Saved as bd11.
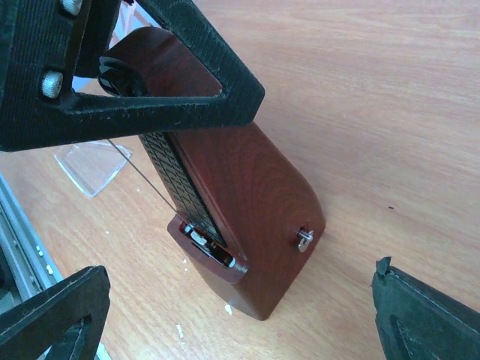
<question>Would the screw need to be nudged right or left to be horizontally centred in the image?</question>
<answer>right</answer>
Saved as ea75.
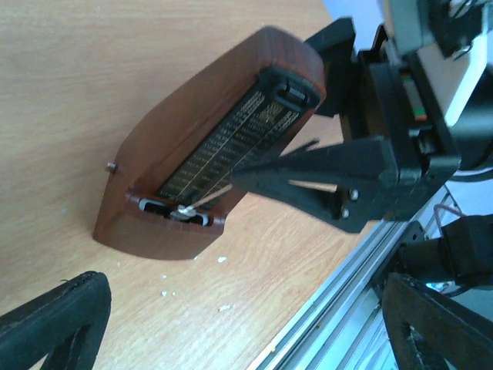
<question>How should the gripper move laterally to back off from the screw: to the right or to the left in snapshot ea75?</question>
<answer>left</answer>
